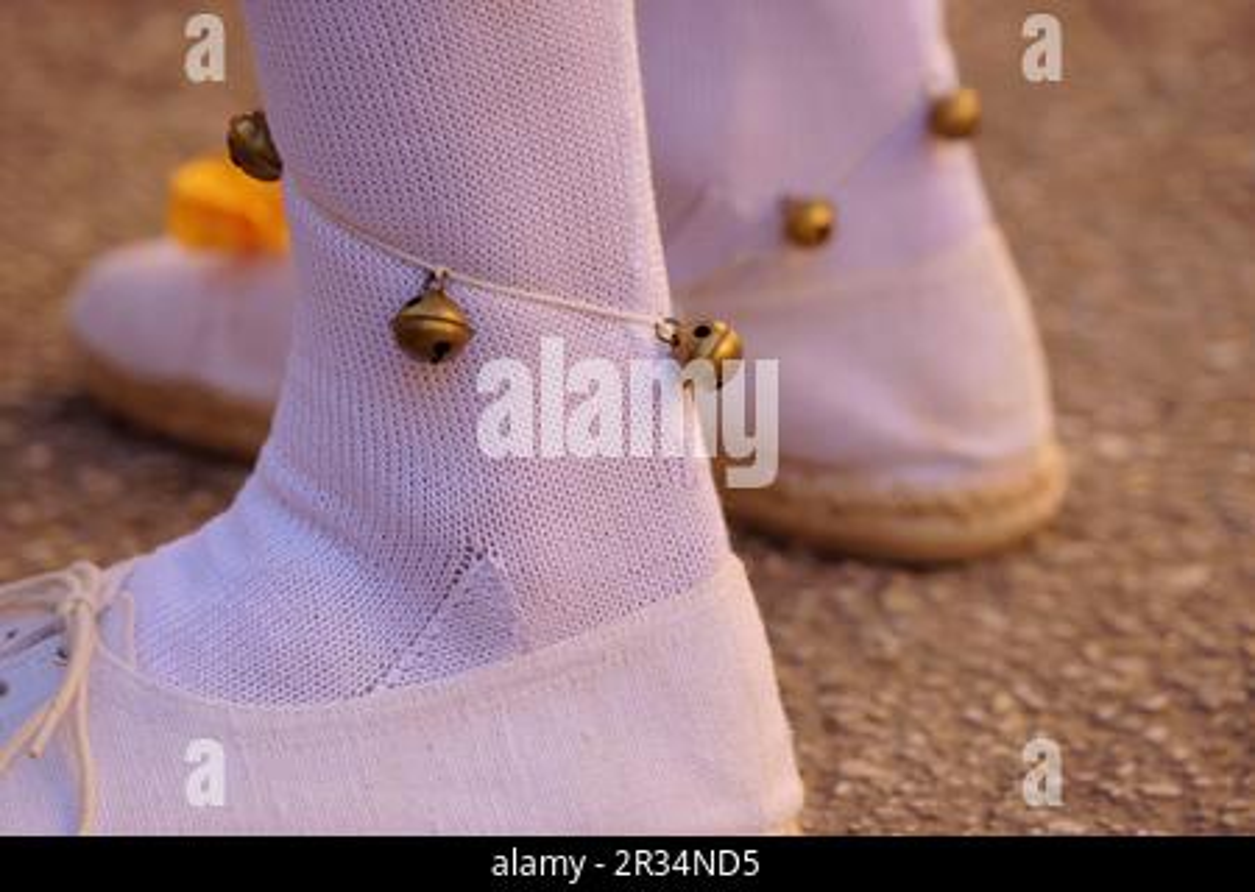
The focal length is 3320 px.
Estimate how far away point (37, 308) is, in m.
0.997
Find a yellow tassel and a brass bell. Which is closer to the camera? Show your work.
Yellow tassel: pixel (224, 210), depth ≈ 90.5 cm
Brass bell: pixel (433, 324), depth ≈ 64.5 cm
Depths: 64.5 < 90.5
Answer: brass bell
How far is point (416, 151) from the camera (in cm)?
64.6
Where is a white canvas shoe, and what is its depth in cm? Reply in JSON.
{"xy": [899, 405], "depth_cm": 84.4}
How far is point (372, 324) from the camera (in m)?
0.662
